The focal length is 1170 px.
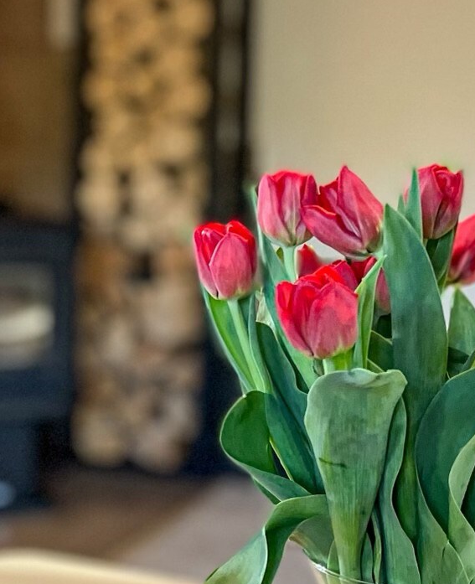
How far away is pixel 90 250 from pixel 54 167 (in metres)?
0.29

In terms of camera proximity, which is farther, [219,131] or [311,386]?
[219,131]

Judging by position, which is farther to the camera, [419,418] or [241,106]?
[241,106]

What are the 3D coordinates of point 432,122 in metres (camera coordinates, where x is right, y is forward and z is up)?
(0.54, 3.29, 0.47)

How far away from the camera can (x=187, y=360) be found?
3438 mm

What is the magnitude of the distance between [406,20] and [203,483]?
4.70ft

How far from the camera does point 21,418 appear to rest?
10.1ft

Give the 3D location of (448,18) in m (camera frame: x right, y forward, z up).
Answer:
(0.57, 3.24, 0.74)

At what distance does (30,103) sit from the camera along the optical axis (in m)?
3.59

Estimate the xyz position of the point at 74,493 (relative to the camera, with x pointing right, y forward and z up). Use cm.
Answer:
(-46, 331, -57)

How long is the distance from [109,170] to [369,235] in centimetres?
280

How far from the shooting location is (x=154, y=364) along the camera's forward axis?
346 cm

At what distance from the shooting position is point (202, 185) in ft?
10.9

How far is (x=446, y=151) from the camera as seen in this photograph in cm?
329

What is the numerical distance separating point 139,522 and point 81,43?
1.38 meters

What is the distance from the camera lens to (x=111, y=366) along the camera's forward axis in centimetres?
351

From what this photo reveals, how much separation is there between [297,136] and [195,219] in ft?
1.29

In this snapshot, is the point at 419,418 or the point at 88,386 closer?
the point at 419,418

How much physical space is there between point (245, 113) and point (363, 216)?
2.74 metres

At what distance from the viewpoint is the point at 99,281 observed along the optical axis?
3.50 m

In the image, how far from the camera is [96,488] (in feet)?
11.0
